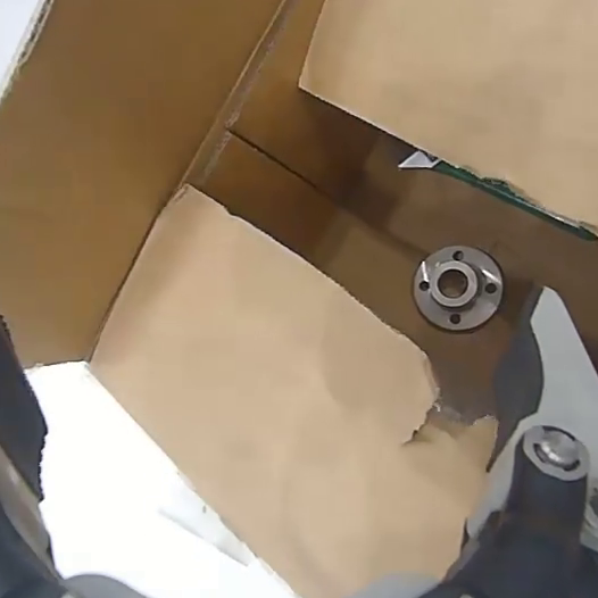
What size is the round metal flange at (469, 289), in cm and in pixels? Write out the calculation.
Actual size ≈ 5.7 cm
Opposite edges: (413, 289), (503, 289)
Apparent size = 503 − 413 = 90 px
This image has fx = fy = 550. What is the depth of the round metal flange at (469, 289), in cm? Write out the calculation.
Depth = focal length × actual size / apparent size = 550 × 5.7 / 90 = 34.8 cm
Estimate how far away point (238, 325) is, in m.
0.254
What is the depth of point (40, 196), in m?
0.224
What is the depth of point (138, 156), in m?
0.253
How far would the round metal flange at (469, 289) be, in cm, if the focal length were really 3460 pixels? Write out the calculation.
Depth = focal length × actual size / apparent size = 3460 × 5.7 / 90 = 219.1 cm
